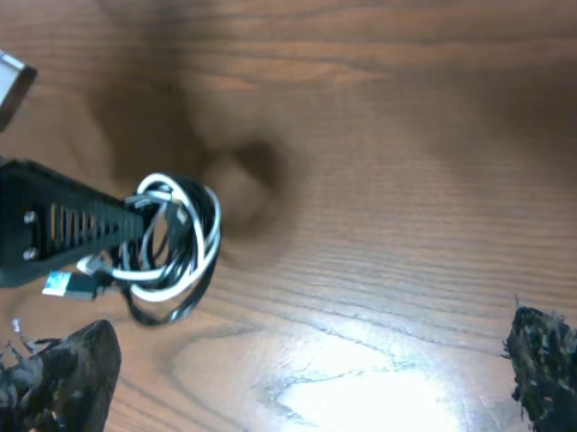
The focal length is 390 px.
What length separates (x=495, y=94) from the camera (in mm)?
225

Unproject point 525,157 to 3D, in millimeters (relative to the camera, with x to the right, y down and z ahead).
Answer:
(136, -33, 216)

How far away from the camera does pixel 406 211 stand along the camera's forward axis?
243 mm

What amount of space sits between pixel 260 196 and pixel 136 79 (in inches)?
6.55

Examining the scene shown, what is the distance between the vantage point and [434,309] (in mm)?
232

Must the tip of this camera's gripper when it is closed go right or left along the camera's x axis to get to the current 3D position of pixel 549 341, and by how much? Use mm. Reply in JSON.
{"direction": "right", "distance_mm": 50}

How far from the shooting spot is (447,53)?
237mm

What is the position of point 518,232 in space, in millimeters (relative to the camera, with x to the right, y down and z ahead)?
(131, 9, 215)

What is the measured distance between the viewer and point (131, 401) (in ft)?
1.081

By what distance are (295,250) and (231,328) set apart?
0.078 meters

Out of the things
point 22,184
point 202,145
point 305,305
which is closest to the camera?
point 22,184

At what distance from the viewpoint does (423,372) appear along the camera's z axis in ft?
0.764

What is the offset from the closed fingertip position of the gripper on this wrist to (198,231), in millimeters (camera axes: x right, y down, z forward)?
(-52, -26, 118)

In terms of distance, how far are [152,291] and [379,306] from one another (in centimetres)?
13.9

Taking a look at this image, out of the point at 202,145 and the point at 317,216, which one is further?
the point at 202,145

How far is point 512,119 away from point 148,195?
0.221 meters

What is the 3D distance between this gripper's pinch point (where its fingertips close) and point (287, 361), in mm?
188

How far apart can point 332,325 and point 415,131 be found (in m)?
0.137

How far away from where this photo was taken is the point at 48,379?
72 mm

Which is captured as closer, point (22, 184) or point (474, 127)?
point (22, 184)

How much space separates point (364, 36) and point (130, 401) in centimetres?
34.0

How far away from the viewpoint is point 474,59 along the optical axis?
23.1 centimetres

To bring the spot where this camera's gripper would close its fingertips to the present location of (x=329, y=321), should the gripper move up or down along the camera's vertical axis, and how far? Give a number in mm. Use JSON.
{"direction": "down", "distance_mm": 36}

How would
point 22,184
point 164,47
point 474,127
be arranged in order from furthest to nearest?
point 164,47, point 474,127, point 22,184

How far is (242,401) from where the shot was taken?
28.4cm

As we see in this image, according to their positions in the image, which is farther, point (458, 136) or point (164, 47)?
point (164, 47)

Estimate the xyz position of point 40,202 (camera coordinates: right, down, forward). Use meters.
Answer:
(-0.134, -0.007, 0.214)
